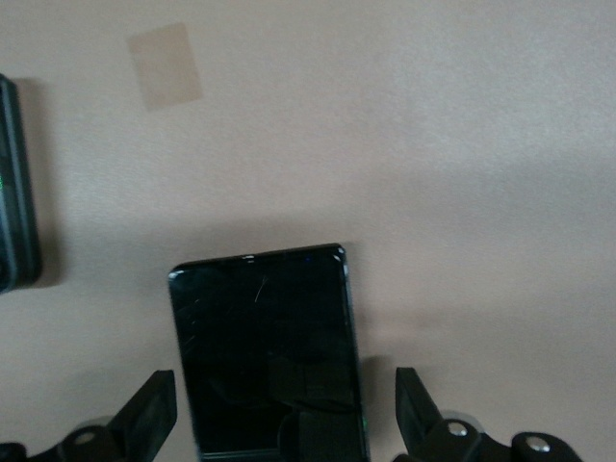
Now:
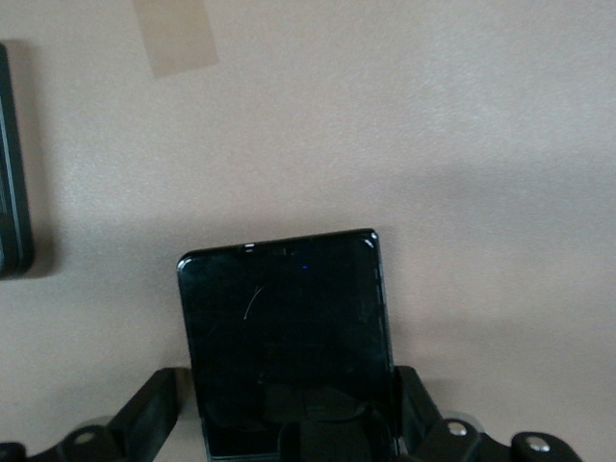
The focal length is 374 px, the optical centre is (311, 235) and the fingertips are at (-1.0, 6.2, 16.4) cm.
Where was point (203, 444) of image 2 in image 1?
[193, 440]
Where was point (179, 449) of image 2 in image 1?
[173, 440]
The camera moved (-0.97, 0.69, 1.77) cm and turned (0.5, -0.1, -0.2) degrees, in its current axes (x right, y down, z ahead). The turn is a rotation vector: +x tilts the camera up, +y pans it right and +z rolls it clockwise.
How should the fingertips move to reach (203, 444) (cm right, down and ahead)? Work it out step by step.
Same point in image 1: (193, 440)
Lens distortion: small
Corrected for the turn = (193, 440) rotated by (-0.5, 0.1, 0.2) degrees = (192, 444)
Disparity in x = 192 − 203 = -11 px
Pixels from centre = 192 − 311 = -119 px
Depth = (focal length × move right − pixels from centre × move ahead) ÷ disparity = (374 × (-0.97) − (-119) × 1.77) ÷ (-11) = (-362.78 − (-210.63)) ÷ (-11) = -152.15 ÷ (-11) = 13.8 cm
Right of the camera = (x − centre x) × depth ÷ focal length = (203 − 311) × 13.8 ÷ 374 = -4.0 cm
Down from the camera = (y − centre y) × depth ÷ focal length = (444 − 235) × 13.8 ÷ 374 = 7.7 cm
From the fingertips = (right, down, depth) − fingertips = (-4.0, 7.7, 13.8) − (-1.0, 6.2, 16.4) = (-3.0, 1.5, -2.6) cm
Between the fingers? maybe
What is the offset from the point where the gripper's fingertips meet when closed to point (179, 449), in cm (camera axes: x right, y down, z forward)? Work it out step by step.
Same point in image 1: (173, 440)
Lens distortion: small
Corrected for the turn = (173, 440) rotated by (-0.5, 0.1, 0.2) degrees = (172, 444)
Disparity in x = 172 − 179 = -7 px, too small to triangulate
Depth by eye ≈ 14.4 cm
Right of the camera = (x − centre x) × depth ÷ focal length = (179 − 311) × 14.4 ÷ 374 = -5.1 cm
Down from the camera = (y − centre y) × depth ÷ focal length = (449 − 235) × 14.4 ÷ 374 = 8.2 cm
From the fingertips = (right, down, depth) − fingertips = (-5.1, 8.2, 14.4) − (-1.0, 6.2, 16.4) = (-4.1, 2.0, -2.0) cm
Between the fingers? no
